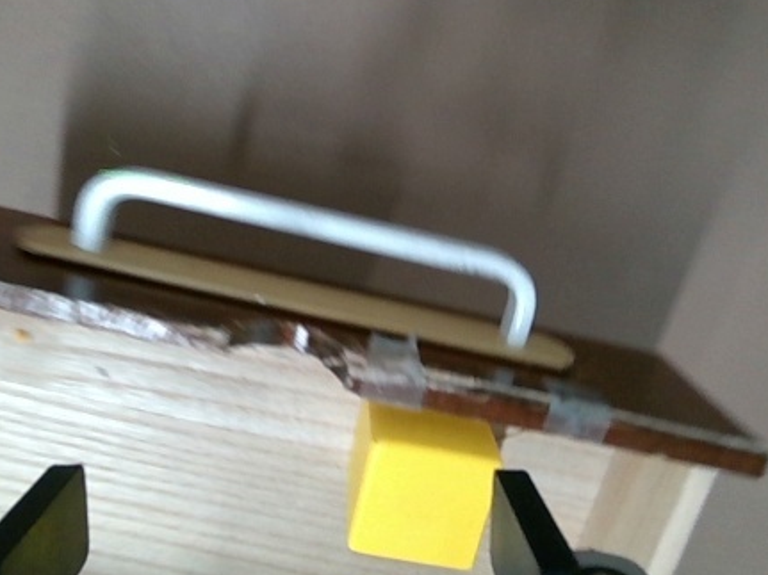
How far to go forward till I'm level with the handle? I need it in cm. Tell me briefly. The handle: 8.1 cm.
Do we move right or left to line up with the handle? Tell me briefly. left
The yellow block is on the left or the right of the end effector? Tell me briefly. Right!
